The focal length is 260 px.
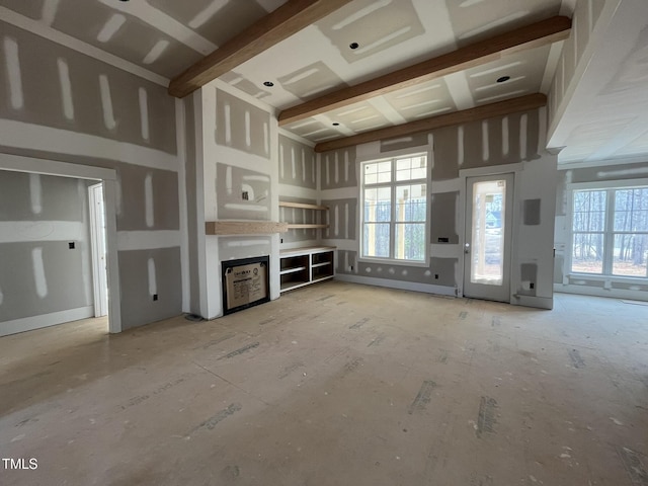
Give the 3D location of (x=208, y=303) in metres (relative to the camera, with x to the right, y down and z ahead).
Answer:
(-1.63, 0.85, 3.72)

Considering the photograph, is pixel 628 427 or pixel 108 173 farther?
pixel 108 173

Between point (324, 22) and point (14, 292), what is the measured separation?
4.74m

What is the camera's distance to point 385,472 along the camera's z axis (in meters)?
1.42

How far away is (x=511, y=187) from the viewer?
14.6 feet

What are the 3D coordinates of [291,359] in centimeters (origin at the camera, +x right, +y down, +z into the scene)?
(-33, 116, 263)

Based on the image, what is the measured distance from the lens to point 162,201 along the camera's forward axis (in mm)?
3736

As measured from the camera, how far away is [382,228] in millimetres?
5926

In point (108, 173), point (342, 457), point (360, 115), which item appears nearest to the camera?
point (342, 457)

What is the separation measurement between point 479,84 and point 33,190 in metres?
6.15

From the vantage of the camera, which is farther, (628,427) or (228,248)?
(228,248)

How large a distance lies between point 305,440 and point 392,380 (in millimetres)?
960

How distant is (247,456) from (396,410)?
3.41ft

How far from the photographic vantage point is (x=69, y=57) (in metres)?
2.90

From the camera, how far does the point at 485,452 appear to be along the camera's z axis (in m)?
1.55

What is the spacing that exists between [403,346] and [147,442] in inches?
92.3

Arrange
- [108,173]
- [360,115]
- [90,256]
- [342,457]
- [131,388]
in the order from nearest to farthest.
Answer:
1. [342,457]
2. [131,388]
3. [108,173]
4. [90,256]
5. [360,115]

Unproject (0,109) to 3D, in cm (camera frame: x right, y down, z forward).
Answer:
(-313, -129, 256)

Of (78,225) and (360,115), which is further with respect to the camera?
(360,115)

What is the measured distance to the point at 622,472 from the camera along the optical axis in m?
1.42

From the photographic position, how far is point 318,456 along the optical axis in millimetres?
1529

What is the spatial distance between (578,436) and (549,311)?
3.13 meters

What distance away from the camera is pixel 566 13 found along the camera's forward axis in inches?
97.8
